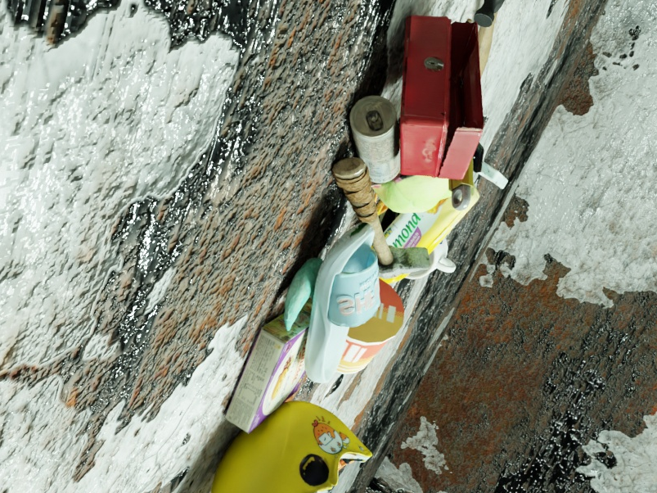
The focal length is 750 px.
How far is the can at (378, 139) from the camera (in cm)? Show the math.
Edge pixels: (371, 95), (377, 183)
Real size parallel to the image plane: about 10.6 cm
Apparent size = sqrt((377 - 371)^2 + (183 - 95)^2) = 88 px
Distance from the camera = focal length * real size / apparent size = 750 * 10.6 / 88 = 90.3 cm
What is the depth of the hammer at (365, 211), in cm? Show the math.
Edge pixels: (353, 157), (409, 272)
Real size parallel to the image plane: about 17.2 cm
Apparent size = sqrt((409 - 353)^2 + (272 - 157)^2) = 128 px
Distance from the camera = focal length * real size / apparent size = 750 * 17.2 / 128 = 100.8 cm
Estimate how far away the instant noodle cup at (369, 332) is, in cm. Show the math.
Edge pixels: (394, 289), (341, 374)
Real size parallel to the image plane: about 15.4 cm
Apparent size = sqrt((394 - 341)^2 + (374 - 289)^2) = 100 px
Distance from the camera = focal length * real size / apparent size = 750 * 15.4 / 100 = 115.5 cm
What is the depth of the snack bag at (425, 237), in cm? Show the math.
Edge pixels: (472, 181), (381, 278)
Real size parallel to the image plane: about 22.0 cm
Apparent size = sqrt((472 - 381)^2 + (278 - 181)^2) = 133 px
Distance from the camera = focal length * real size / apparent size = 750 * 22.0 / 133 = 124.1 cm
